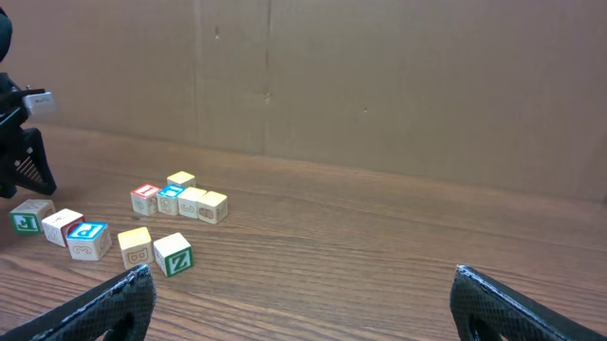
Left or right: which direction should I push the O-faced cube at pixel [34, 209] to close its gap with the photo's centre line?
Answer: right
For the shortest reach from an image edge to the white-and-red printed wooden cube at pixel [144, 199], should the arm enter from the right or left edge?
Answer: left
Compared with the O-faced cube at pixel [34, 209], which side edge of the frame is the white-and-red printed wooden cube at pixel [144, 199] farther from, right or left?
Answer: left
